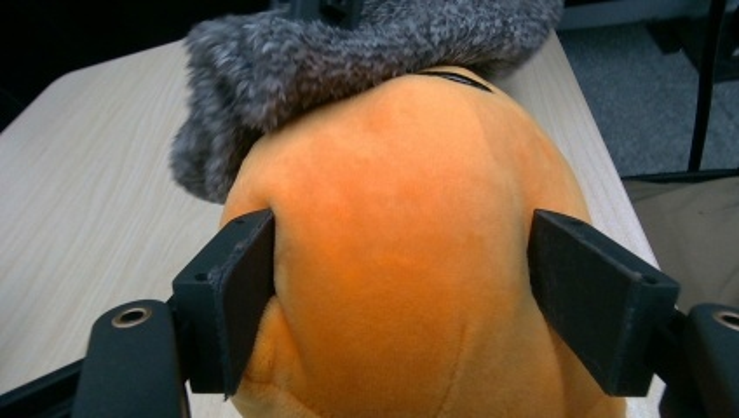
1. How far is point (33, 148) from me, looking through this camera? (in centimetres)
It's about 40 centimetres away.
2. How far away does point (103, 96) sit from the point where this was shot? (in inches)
That's 17 inches.
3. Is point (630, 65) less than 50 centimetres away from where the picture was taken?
no
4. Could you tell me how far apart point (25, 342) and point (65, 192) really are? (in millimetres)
144 millimetres or so.
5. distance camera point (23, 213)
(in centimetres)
It's 32 centimetres away.
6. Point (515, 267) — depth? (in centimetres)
Roughly 8 centimetres.
